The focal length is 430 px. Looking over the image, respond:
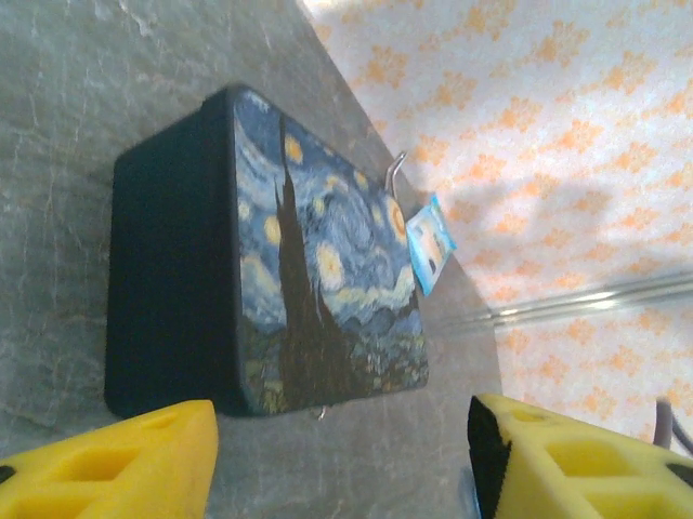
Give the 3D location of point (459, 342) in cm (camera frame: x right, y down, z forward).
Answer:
(17.5, 12.1, 62.9)

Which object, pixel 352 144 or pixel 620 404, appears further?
pixel 620 404

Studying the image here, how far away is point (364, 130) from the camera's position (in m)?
0.50

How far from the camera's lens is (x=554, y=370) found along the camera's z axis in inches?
33.11

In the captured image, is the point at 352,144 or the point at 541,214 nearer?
the point at 352,144

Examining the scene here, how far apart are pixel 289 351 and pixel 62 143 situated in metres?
0.13

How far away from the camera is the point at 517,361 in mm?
888

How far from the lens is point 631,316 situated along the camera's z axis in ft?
2.68

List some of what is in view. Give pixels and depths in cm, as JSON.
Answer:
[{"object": "tin", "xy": [272, 261], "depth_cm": 15.7}]

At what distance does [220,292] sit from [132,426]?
0.221 ft

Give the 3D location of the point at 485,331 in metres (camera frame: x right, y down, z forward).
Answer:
(0.274, 0.135, 0.808)

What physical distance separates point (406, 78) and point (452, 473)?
0.47m

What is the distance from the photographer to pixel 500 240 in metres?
0.76

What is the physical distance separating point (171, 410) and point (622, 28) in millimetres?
577

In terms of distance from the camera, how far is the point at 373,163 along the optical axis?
497 millimetres

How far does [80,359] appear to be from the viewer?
0.534 ft

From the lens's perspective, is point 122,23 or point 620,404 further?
point 620,404

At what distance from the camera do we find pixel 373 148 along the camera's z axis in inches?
20.07
